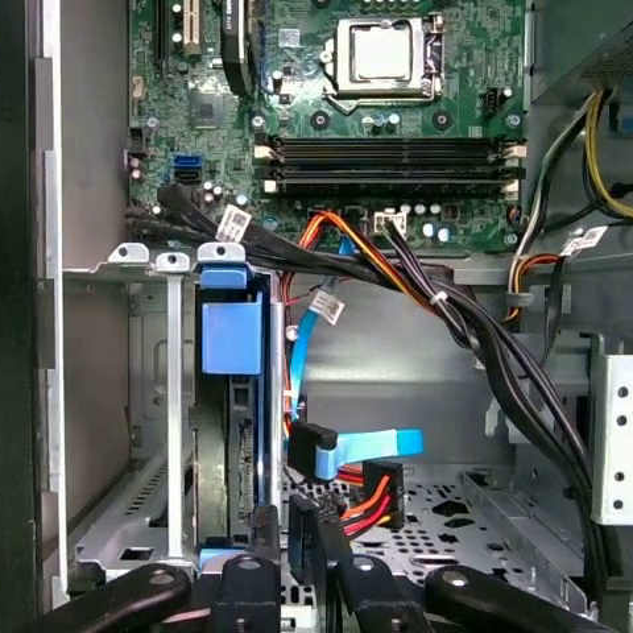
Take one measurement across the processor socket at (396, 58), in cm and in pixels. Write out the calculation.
Physical size ≈ 7.4 cm
Edge pixels: (321, 58), (442, 58)
Apparent size = 442 − 321 = 121 px
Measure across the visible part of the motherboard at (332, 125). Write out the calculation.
Physical size ≈ 24.3 cm
Edge pixels: (131, 125), (524, 125)
Apparent size = 524 − 131 = 393 px
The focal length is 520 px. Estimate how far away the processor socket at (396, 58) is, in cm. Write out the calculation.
Distance from the camera = focal length × physical size / apparent size = 520 × 7.4 / 121 = 31.8 cm
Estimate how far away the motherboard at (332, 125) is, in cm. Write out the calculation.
Distance from the camera = focal length × physical size / apparent size = 520 × 24.3 / 393 = 32.2 cm
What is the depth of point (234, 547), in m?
0.194
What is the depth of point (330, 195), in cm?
31.8
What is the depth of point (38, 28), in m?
0.177
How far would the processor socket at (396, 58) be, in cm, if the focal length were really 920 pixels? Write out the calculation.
Distance from the camera = focal length × physical size / apparent size = 920 × 7.4 / 121 = 56.3 cm
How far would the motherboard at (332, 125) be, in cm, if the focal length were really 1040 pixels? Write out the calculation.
Distance from the camera = focal length × physical size / apparent size = 1040 × 24.3 / 393 = 64.3 cm
